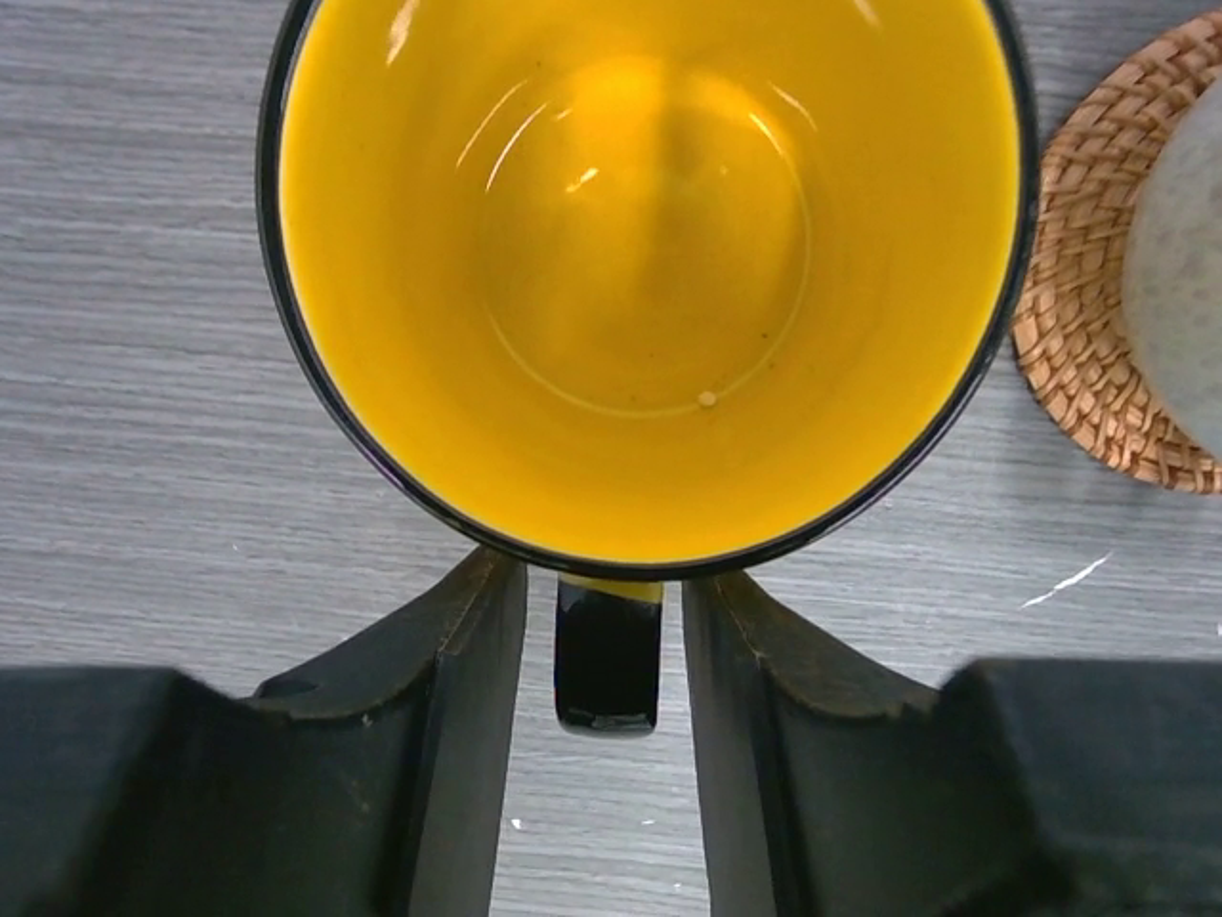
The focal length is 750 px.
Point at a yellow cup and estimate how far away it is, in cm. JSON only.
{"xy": [642, 277], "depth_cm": 15.1}
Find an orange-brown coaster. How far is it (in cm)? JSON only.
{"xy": [1072, 342], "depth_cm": 17.0}
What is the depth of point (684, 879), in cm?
21.0
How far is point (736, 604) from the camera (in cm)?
10.3
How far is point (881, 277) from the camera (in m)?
0.110
